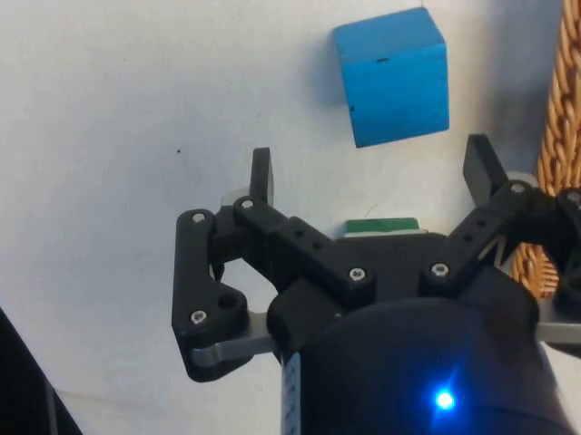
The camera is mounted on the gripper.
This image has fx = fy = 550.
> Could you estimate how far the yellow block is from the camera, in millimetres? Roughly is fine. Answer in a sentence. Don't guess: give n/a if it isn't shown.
n/a
> how far away is point x=83, y=35 from the blue block at pixel x=391, y=78
(Unit: millimetres) Roughly is fine. Answer in a sentence. Don't guess: give n/a if it isn't shown.
The actual distance between the blue block at pixel x=391, y=78 and point x=83, y=35 is close to 170 mm.
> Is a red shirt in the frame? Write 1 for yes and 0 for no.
0
